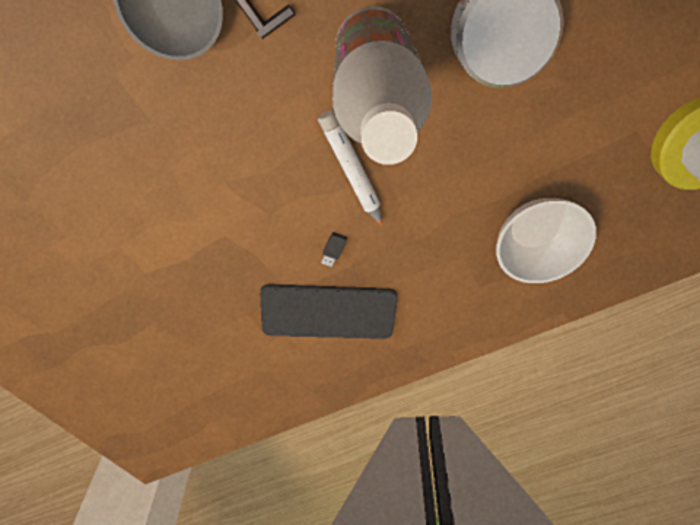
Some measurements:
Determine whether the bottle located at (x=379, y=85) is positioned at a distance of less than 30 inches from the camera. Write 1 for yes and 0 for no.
1
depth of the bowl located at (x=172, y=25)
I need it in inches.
16.9 inches
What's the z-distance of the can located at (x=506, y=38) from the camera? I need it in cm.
40.5 centimetres
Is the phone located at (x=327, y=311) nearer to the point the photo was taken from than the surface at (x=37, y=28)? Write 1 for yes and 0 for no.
0
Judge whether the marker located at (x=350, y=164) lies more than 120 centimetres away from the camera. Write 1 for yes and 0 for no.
0
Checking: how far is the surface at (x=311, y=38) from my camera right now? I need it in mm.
438 millimetres
